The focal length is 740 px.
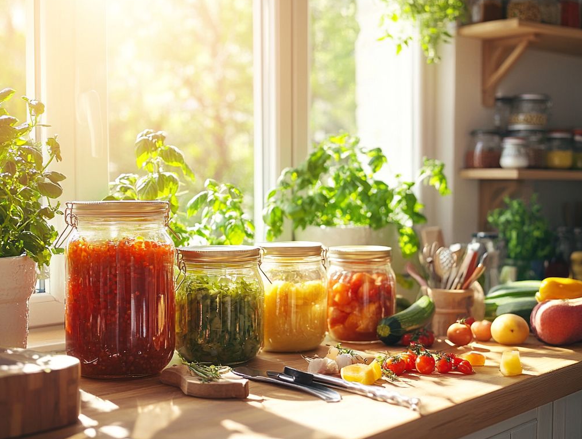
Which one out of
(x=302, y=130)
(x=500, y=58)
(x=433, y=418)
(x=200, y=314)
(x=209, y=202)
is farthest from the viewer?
(x=500, y=58)

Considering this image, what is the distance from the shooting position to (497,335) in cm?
148

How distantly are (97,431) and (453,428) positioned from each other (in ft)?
1.58

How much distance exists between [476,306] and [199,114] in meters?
0.91

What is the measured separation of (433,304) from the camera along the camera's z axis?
1541mm

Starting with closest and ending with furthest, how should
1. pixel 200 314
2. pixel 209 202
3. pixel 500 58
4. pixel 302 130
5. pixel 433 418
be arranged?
pixel 433 418 < pixel 200 314 < pixel 209 202 < pixel 302 130 < pixel 500 58

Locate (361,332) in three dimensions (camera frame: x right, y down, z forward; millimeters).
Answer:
(142, 228, 1491)

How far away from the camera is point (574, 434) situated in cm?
133

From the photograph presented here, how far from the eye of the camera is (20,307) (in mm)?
1153

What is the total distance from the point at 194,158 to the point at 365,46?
25.4 inches

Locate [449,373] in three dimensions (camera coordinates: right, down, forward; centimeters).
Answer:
(27, 26, 125)

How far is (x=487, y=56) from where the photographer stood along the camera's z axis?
7.57 ft

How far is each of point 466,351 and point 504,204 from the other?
1.10m

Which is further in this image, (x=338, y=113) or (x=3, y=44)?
(x=338, y=113)

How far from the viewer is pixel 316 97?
205cm

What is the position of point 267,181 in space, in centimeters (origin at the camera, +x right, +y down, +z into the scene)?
(-6, -10, 191)

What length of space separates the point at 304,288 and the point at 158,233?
1.06 feet

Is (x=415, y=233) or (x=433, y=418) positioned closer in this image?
(x=433, y=418)

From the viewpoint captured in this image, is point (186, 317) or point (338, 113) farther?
point (338, 113)

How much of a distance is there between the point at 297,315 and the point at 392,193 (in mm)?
568

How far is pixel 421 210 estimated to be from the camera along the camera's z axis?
226cm

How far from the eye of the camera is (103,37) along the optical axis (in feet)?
5.03

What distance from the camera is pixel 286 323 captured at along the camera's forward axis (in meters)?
1.39
